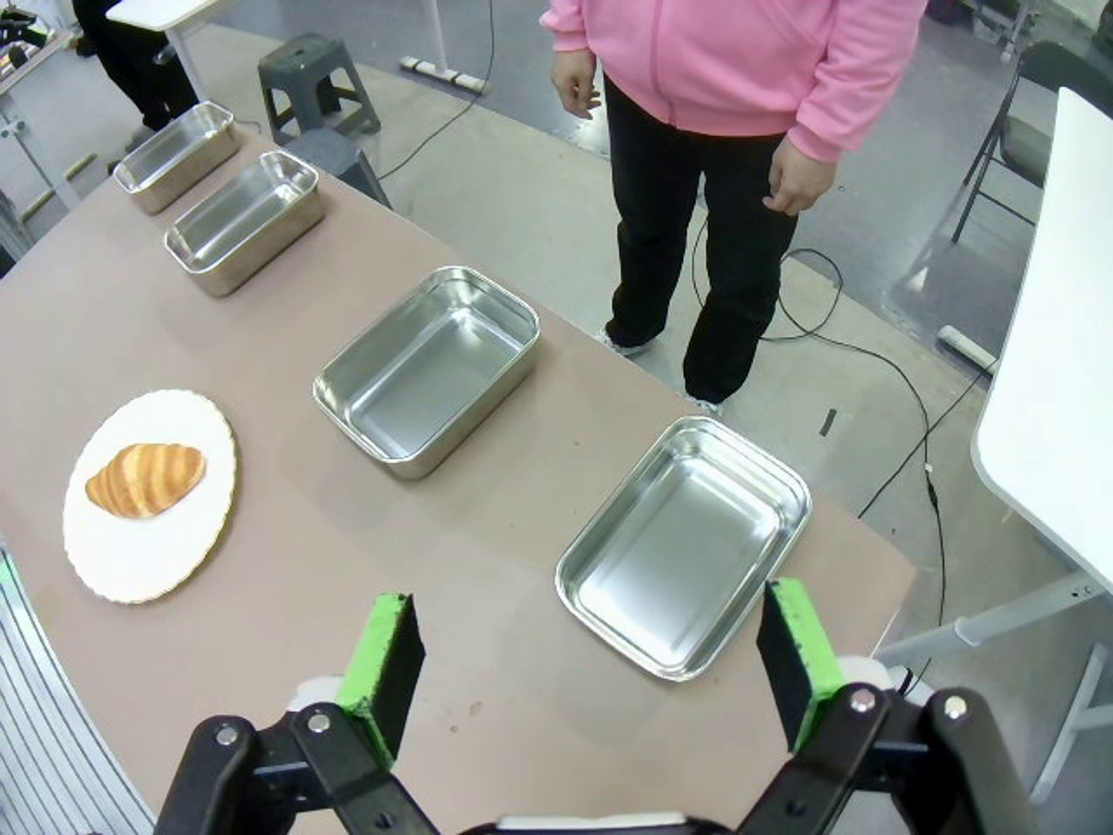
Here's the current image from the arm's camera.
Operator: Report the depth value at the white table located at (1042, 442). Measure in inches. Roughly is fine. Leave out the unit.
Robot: 21
